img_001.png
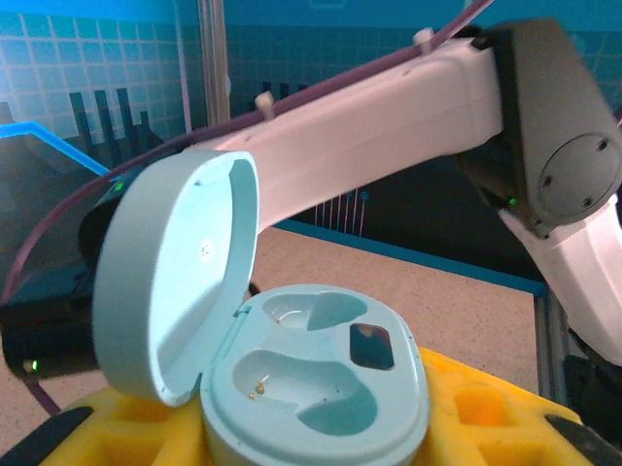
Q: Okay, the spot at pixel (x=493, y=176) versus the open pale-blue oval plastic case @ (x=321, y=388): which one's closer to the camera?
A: open pale-blue oval plastic case @ (x=321, y=388)
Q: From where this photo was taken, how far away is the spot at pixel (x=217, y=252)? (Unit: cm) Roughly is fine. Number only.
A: 9
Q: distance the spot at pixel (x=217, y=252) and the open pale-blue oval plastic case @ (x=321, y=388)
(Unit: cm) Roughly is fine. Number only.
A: 4
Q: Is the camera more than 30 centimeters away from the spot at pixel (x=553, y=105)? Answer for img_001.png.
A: No.
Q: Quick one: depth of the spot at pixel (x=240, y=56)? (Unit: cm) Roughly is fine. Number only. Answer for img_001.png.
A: 80
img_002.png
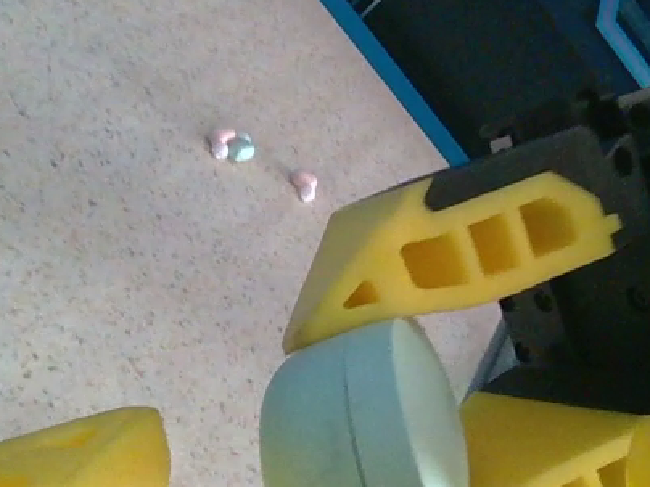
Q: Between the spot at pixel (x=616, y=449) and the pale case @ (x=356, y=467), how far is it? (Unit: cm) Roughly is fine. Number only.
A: 6
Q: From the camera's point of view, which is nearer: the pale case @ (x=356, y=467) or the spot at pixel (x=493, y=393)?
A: pale case @ (x=356, y=467)
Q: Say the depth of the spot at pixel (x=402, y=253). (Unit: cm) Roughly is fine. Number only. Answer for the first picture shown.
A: 77
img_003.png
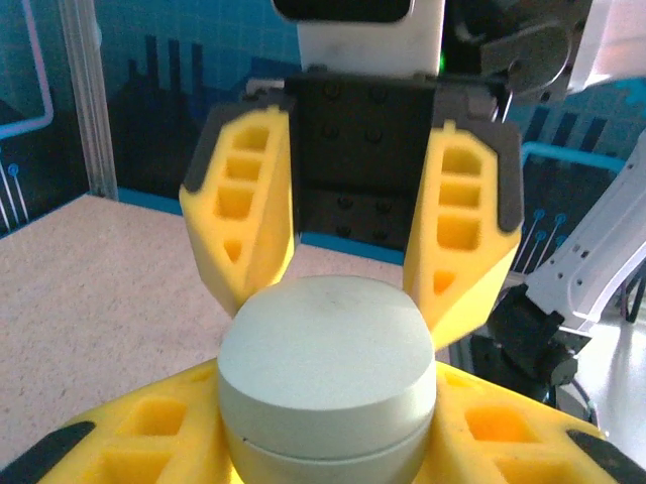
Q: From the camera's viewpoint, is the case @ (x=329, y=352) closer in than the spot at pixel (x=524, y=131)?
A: Yes.
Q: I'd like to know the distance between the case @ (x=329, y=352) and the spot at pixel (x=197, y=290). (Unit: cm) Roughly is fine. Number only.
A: 55
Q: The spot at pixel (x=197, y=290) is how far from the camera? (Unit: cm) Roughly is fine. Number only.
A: 57
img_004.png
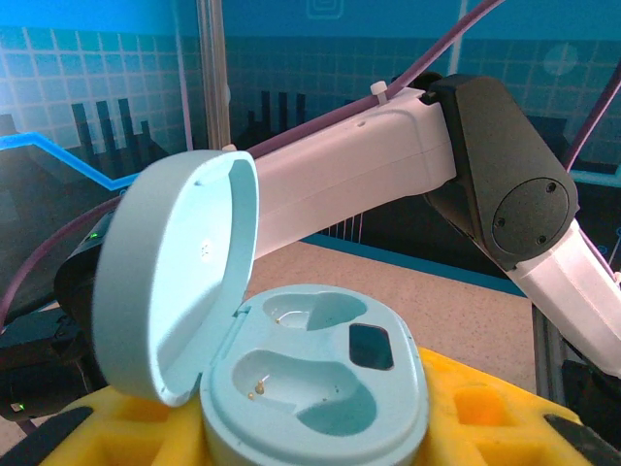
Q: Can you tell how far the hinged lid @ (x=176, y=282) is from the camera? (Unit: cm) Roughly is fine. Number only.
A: 7
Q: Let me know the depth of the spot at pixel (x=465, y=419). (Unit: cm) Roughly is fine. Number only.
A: 7
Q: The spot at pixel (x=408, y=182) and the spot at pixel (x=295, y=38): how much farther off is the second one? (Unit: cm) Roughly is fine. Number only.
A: 52
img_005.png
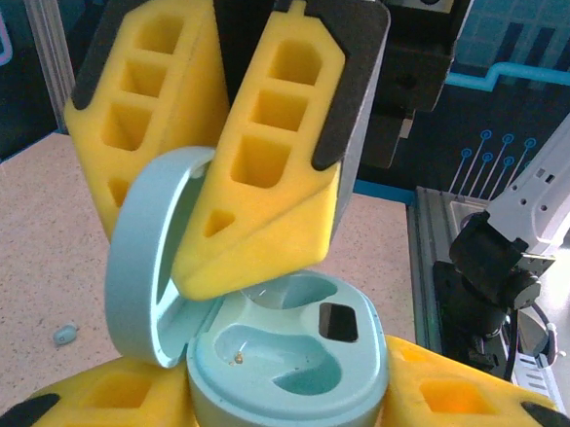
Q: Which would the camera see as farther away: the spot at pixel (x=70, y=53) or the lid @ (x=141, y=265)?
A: spot at pixel (x=70, y=53)
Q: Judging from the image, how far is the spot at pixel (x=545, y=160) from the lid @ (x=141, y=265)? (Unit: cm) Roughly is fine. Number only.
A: 39
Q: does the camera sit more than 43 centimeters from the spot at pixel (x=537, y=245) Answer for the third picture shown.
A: Yes.
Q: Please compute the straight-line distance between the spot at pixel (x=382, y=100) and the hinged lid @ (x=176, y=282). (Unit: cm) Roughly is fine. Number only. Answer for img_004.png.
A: 19
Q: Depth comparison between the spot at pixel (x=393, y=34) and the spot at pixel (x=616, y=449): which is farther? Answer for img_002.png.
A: spot at pixel (x=393, y=34)
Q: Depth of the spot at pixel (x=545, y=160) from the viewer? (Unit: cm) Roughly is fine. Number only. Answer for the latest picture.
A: 35
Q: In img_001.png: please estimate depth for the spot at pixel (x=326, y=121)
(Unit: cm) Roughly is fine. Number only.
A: 20
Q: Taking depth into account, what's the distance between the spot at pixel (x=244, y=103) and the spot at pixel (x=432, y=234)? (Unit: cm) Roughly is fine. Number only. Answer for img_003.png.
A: 7
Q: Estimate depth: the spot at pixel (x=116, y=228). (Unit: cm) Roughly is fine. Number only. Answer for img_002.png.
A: 39
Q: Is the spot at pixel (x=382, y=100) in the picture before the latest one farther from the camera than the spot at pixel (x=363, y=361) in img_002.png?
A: Yes.
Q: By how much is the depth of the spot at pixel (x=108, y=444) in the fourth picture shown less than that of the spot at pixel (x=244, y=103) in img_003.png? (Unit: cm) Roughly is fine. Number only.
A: 7
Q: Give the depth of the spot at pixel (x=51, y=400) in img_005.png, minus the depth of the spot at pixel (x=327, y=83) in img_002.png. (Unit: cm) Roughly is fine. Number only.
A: -55
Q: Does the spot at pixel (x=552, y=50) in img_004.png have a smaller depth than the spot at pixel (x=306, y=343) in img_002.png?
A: No.
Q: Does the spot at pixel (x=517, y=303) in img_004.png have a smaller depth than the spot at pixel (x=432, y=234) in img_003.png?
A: No.
